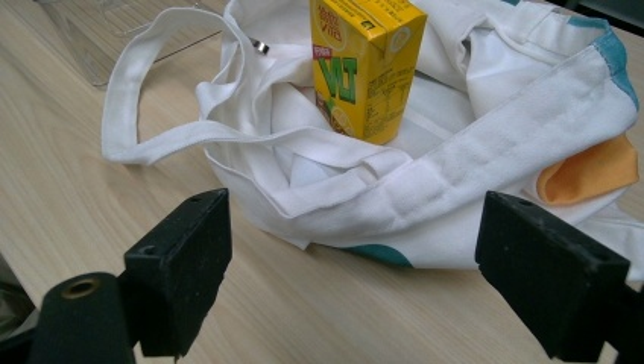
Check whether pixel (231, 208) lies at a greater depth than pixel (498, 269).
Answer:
Yep
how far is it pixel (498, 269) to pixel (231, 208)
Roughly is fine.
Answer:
About 18 centimetres apart.
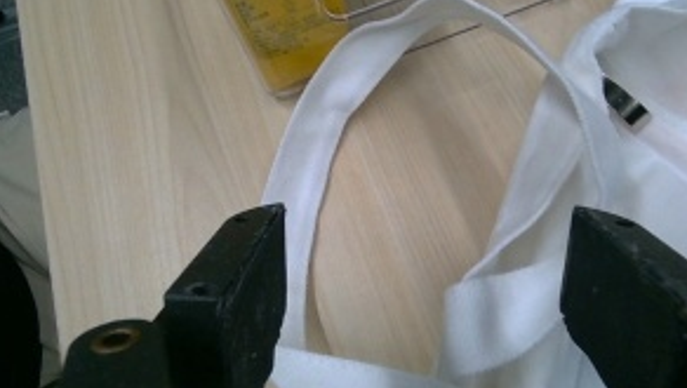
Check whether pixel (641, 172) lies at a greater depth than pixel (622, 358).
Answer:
Yep
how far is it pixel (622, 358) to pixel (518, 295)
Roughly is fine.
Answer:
About 6 centimetres apart.
